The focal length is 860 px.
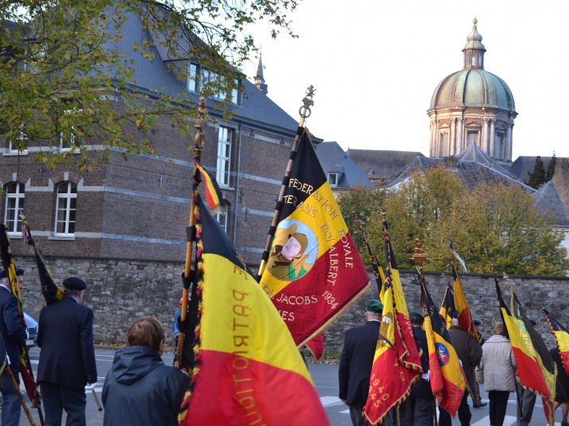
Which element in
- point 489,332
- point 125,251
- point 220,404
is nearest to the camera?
point 220,404

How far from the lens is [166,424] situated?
15.3ft

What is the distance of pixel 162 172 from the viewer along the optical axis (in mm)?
35595

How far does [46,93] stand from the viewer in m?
13.8

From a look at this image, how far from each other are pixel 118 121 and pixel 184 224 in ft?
66.0

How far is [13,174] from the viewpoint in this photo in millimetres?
35245

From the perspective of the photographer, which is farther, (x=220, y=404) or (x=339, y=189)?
(x=339, y=189)

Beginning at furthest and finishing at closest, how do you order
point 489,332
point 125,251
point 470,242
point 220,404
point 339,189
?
point 339,189, point 470,242, point 125,251, point 489,332, point 220,404

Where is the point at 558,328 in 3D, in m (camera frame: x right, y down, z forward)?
(4.61, 1.95, 14.46)

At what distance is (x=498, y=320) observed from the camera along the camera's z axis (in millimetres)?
25774

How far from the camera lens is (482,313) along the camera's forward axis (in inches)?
1024

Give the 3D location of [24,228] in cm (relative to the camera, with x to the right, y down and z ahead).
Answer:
(-283, 17, 930)

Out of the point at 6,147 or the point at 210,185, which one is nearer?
the point at 210,185

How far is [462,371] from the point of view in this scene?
437 inches

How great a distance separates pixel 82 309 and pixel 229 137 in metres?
30.5

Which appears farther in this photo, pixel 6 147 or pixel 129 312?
pixel 6 147

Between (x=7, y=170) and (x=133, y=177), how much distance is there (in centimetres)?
562

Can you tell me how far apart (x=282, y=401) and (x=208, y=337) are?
479 millimetres

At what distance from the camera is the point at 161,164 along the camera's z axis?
116 ft

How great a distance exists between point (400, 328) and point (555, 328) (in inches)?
234

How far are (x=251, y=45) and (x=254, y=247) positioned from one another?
940 inches

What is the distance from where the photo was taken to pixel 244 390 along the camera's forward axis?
4276 mm

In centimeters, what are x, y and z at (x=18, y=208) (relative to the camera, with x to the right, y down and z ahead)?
(-1111, -20, 3575)
